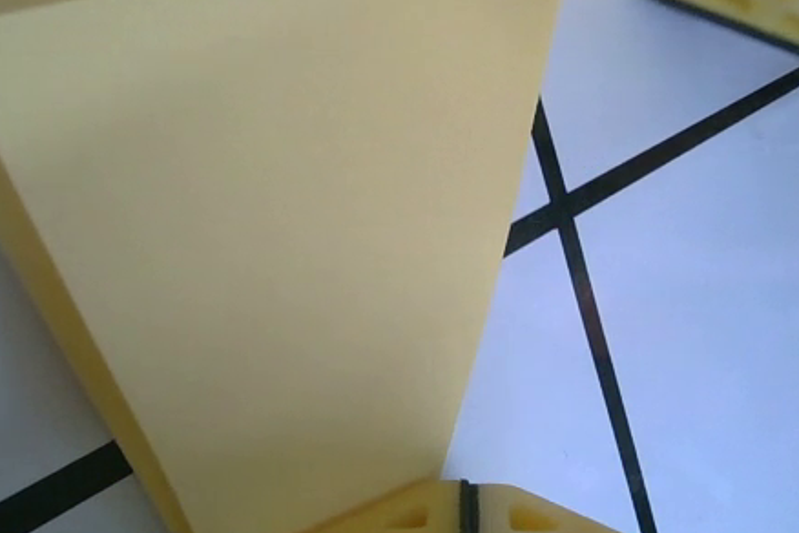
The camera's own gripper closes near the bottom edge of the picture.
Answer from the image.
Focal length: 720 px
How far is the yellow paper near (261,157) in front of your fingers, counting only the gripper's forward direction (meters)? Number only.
0.006
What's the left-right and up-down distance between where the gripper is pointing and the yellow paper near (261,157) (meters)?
0.023 to the left; 0.047 up
